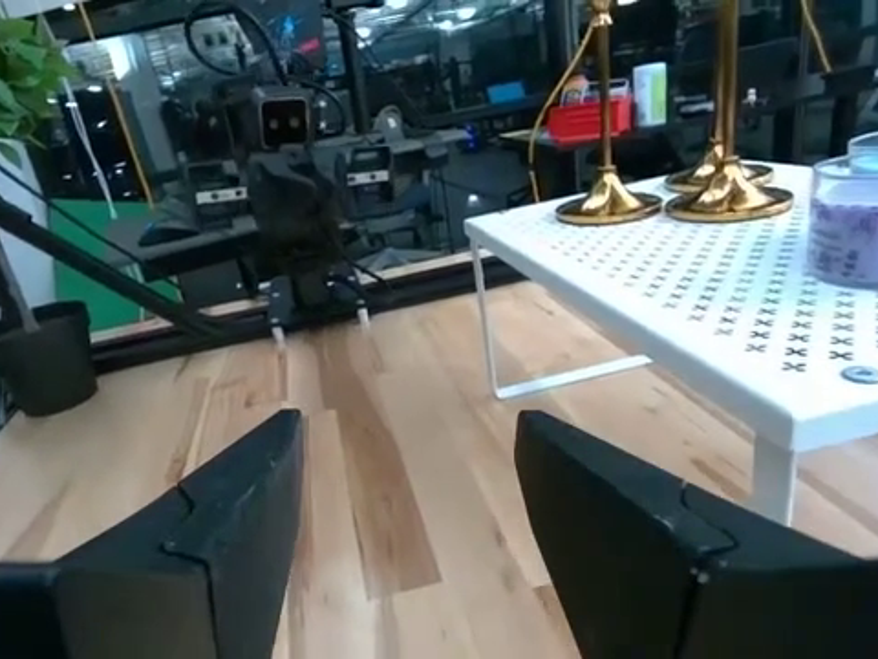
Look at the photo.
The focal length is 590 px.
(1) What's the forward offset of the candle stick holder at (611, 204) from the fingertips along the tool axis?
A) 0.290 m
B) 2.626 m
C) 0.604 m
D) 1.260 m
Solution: A) 0.290 m
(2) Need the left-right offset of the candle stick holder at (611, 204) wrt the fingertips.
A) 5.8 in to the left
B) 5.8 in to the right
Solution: B) 5.8 in to the right
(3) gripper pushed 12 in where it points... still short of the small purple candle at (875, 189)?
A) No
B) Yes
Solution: A) No
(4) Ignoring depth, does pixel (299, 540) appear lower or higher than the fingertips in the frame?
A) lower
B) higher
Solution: A) lower
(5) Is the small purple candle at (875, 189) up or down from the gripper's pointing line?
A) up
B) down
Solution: A) up
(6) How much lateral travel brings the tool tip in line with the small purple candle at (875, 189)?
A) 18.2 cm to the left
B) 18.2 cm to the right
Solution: B) 18.2 cm to the right
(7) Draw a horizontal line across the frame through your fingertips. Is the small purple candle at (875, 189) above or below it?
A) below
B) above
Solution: B) above
